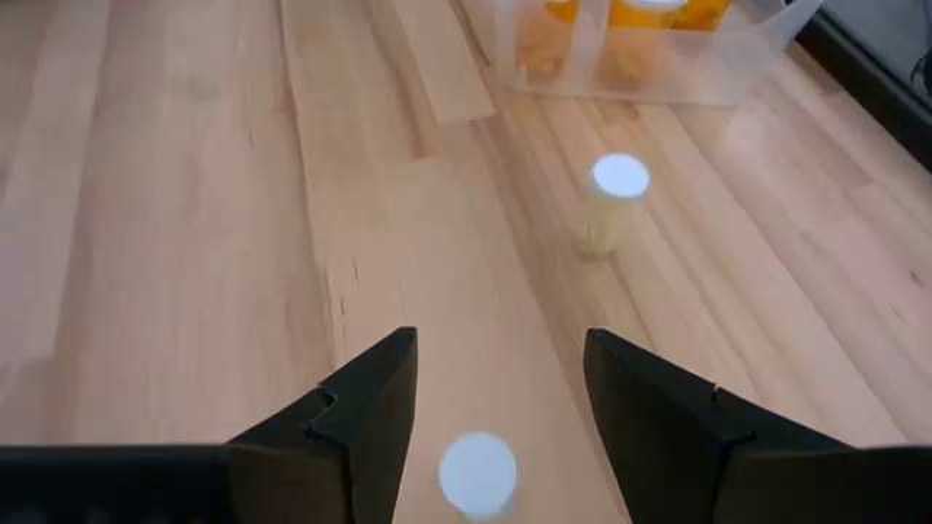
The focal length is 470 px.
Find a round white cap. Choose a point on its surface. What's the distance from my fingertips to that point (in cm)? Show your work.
Where the fingertips would meet: at (508, 344), depth ~ 10.9 cm
Round white cap: at (619, 172), depth ~ 22.4 cm
Forward = object depth - fingertip depth = 22.4 - 10.9 = 11.5 cm
Right of the fingertips ~ 6.4 cm
Down from the fingertips ~ -6.2 cm
Total distance = sqrt(forward**2 + right**2 + down**2) = sqrt(11.5**2 + 6.4**2 + (-6.2)**2) = 14.5 cm
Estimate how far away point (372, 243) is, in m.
0.279
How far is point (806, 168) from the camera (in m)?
0.306
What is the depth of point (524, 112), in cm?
33.3
